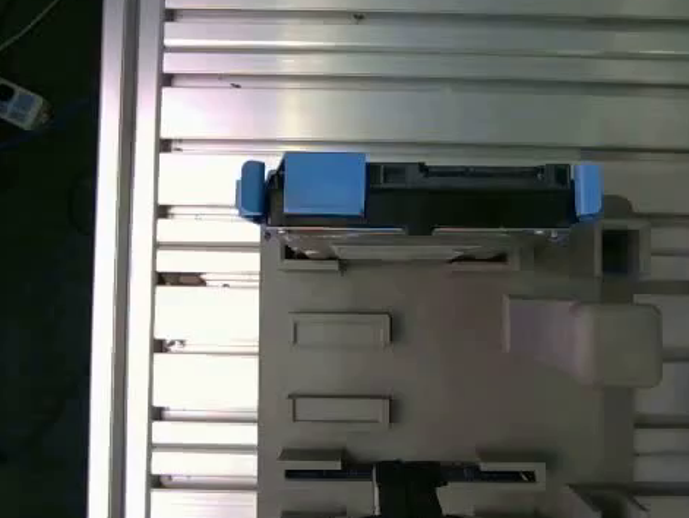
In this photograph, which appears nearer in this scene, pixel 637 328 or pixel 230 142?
pixel 637 328

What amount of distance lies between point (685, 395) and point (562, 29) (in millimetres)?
231

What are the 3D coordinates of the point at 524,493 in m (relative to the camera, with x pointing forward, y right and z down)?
(0.325, 0.103, 0.134)

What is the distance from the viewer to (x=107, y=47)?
35.3 cm

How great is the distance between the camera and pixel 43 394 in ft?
3.875

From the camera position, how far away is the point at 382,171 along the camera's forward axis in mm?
190

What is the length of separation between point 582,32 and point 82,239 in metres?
1.087

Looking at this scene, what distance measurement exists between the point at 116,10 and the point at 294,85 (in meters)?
0.116

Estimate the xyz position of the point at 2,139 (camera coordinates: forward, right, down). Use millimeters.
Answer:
(1199, -694, -242)

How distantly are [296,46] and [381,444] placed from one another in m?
0.240

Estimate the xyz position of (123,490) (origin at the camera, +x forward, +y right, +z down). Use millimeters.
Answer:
(345, -130, 137)

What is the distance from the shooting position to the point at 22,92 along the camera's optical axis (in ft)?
3.892

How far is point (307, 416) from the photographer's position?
1.063 feet

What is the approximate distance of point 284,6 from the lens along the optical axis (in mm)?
353

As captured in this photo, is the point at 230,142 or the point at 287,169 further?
the point at 230,142

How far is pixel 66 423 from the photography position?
117.9cm

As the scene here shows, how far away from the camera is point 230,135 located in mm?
350

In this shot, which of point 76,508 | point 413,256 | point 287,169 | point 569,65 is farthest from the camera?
point 76,508

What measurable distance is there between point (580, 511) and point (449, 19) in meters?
0.292

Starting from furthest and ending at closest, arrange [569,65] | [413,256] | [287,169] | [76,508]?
1. [76,508]
2. [569,65]
3. [413,256]
4. [287,169]

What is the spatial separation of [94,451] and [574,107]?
350 mm

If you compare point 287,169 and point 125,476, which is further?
point 125,476

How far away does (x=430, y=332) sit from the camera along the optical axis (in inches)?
13.05
